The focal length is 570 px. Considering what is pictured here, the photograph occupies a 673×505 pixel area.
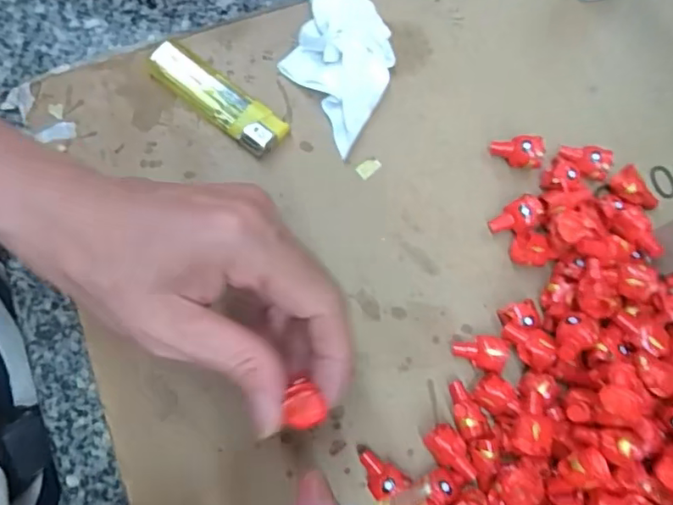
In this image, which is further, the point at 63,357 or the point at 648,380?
the point at 63,357

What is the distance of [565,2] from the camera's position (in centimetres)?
32.7

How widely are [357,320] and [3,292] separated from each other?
23.5 cm

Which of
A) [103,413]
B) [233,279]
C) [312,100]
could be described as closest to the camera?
[233,279]

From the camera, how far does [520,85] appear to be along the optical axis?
1.023 feet

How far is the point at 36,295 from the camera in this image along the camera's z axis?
0.281 metres

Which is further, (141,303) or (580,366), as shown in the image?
(580,366)

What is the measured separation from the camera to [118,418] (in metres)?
0.265

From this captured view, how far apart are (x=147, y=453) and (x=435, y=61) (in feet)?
0.811

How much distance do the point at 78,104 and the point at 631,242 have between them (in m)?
0.286

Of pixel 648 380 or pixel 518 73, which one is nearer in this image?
pixel 648 380

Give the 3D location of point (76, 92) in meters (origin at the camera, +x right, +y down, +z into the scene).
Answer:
(-0.136, -0.084, 0.300)

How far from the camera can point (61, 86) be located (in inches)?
11.85

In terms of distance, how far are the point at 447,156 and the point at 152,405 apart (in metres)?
0.192

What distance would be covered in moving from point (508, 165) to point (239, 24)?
16.4 centimetres

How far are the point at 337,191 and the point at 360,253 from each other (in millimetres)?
35

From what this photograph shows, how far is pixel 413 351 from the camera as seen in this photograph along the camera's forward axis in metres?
0.275

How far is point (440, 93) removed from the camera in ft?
1.010

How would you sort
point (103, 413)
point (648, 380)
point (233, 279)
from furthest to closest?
point (103, 413) → point (648, 380) → point (233, 279)

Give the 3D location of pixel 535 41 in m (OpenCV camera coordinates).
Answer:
(0.111, -0.118, 0.319)

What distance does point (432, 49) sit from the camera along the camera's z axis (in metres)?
0.313

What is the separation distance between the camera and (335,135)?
29.5 cm

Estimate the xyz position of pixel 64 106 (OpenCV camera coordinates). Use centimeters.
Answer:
(-14.2, -7.7, 29.9)
